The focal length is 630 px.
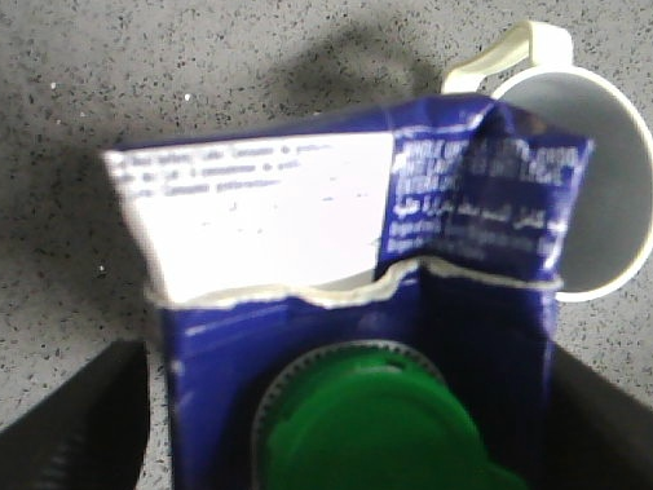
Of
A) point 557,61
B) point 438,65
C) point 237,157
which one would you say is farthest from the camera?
point 438,65

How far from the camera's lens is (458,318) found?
95 mm

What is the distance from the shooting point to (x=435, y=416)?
0.275ft

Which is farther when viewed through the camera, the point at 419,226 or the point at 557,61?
the point at 557,61

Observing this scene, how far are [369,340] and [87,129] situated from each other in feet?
0.73

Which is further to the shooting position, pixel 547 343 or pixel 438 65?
pixel 438 65

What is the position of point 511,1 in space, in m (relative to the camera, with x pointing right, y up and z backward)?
(0.099, 0.131, -0.334)

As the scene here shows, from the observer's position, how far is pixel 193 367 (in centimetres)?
8.3

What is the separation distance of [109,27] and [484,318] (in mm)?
248

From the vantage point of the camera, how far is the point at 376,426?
0.08 m

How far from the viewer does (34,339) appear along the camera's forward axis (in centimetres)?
26.7

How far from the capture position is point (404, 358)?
8.9 cm

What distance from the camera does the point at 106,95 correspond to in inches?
11.00

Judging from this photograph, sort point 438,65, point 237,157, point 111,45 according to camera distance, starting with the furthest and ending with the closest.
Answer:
point 438,65 → point 111,45 → point 237,157

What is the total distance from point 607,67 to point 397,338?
0.31 metres

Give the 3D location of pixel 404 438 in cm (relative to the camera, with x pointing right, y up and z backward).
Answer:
(1.0, -2.5, -8.3)

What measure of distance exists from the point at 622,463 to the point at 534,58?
0.675ft

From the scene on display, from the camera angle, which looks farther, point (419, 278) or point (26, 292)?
point (26, 292)

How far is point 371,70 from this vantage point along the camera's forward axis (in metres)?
0.32

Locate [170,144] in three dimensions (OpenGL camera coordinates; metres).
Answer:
(-0.018, 0.012, -0.073)

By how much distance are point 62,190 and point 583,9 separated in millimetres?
286

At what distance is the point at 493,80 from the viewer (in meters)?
0.33
